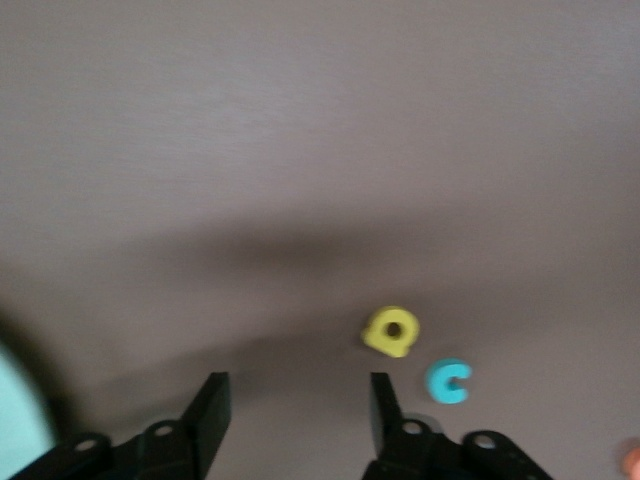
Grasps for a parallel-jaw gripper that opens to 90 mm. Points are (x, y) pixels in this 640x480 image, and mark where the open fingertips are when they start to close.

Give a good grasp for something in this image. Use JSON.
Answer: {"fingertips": [[411, 375], [478, 381]]}

